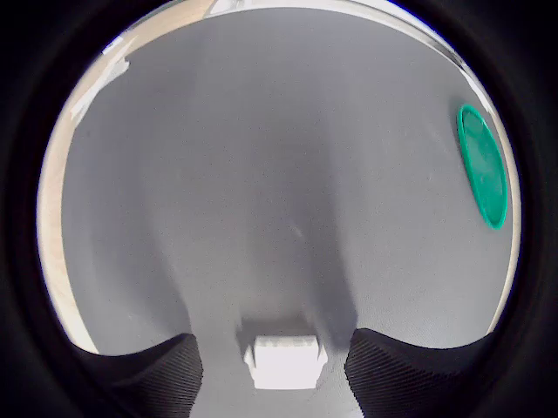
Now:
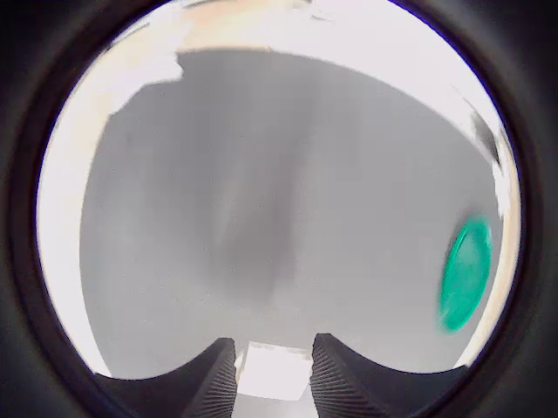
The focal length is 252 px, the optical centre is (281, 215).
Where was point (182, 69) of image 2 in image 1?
[128, 62]
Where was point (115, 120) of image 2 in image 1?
[81, 126]
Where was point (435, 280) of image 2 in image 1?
[460, 176]
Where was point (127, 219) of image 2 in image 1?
[96, 207]
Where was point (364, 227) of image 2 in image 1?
[353, 120]
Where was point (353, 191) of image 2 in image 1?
[324, 87]
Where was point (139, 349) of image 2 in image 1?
hidden
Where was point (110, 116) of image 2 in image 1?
[76, 130]
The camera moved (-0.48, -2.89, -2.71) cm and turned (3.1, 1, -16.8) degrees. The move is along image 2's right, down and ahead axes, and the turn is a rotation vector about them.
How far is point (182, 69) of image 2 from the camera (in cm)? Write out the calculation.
Same point in image 1: (128, 62)
Lens distortion: too large to triangulate
Estimated depth ≈ 11.5 cm
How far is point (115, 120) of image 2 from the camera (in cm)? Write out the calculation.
Same point in image 1: (81, 126)
Lens distortion: too large to triangulate
Estimated depth ≈ 11.3 cm
